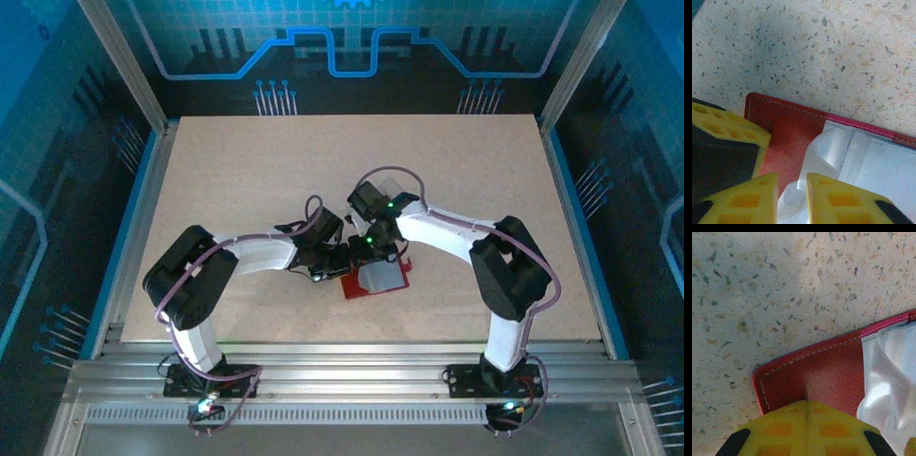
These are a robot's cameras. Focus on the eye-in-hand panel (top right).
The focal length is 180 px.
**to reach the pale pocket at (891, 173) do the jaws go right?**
yes

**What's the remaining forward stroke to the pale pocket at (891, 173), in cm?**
1.7

